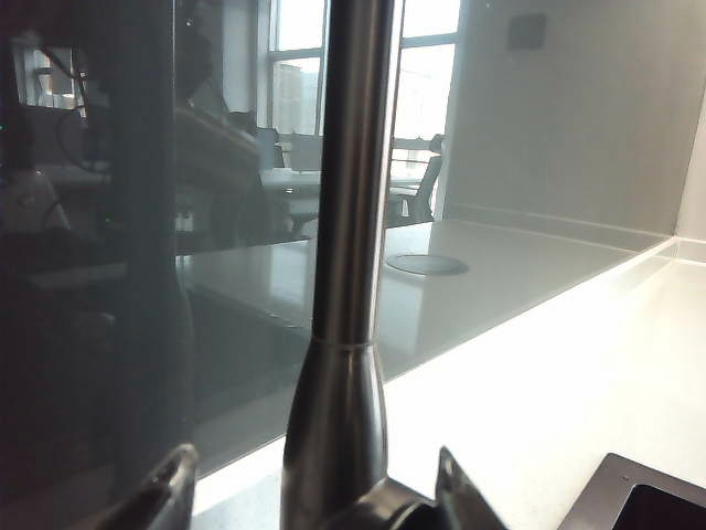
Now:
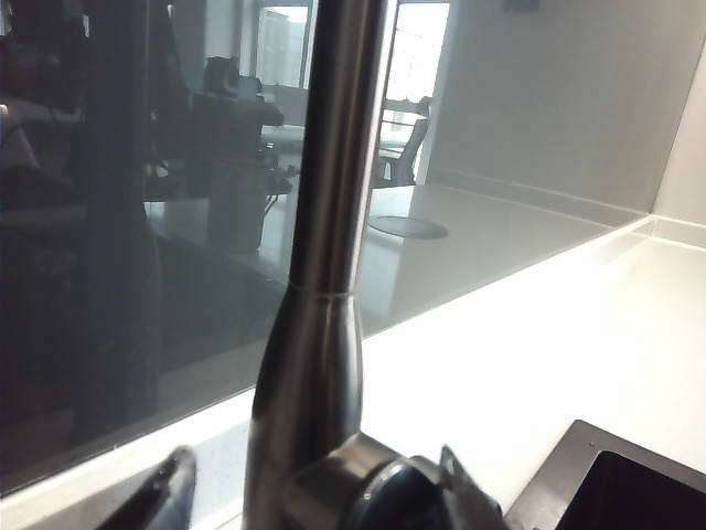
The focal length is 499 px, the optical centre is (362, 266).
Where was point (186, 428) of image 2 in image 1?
[218, 480]
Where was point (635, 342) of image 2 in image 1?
[668, 367]
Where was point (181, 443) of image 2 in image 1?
[213, 495]
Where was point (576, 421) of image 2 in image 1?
[608, 454]
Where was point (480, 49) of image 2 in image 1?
[488, 86]
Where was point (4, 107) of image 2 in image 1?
[40, 174]
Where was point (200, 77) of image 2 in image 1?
[222, 135]
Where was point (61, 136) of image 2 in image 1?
[93, 200]
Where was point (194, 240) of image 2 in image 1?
[221, 290]
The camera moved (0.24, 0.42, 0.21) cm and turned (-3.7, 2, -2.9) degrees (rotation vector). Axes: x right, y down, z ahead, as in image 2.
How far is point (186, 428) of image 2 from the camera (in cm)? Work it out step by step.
Same point in image 1: (218, 480)
Lens distortion: small
Without the rotation = (218, 480) rotated by (3.7, -2, 2.9) degrees = (193, 437)
Disparity in y = 437 - 428 = 9 px, too small to triangulate
Depth ≈ 22.6 cm
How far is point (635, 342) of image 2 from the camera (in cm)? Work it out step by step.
Same point in image 1: (668, 367)
Lens distortion: small
Without the rotation = (668, 367) rotated by (3.7, -2, 2.9) degrees = (637, 347)
Disparity in y = 347 - 342 = 5 px, too small to triangulate
Depth ≈ 51.2 cm
